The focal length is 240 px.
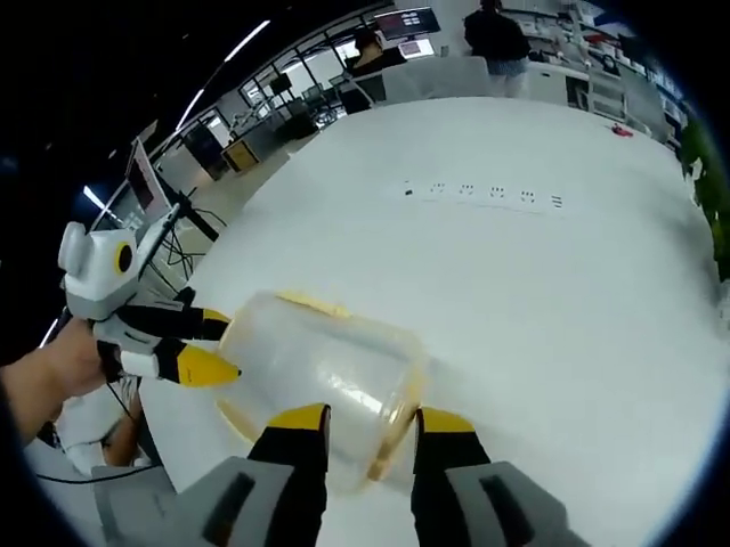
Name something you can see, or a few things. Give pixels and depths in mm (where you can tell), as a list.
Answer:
- white table [548,262]: 193 mm
- clear container [319,370]

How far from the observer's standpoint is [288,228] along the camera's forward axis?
404mm

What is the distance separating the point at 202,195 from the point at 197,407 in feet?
19.070

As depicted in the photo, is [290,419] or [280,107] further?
[280,107]

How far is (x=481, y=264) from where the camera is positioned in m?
0.224

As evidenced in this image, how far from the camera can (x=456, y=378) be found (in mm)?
177

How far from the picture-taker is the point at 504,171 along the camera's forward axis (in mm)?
288

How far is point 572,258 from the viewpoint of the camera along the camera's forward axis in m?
0.182

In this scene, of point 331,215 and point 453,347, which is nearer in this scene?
point 453,347

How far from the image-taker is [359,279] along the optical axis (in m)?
0.273

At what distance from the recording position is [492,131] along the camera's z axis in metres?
0.369

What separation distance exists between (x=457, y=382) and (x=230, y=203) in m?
3.744

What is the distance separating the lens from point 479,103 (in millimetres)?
495

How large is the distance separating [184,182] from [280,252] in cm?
580.1

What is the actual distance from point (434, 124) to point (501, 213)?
1.240 ft

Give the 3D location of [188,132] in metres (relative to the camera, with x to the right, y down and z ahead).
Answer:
(-3.979, -3.572, 3.386)

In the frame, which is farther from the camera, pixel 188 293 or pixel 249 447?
pixel 188 293

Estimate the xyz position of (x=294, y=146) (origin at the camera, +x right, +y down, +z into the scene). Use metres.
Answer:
(-1.214, -2.481, 3.443)
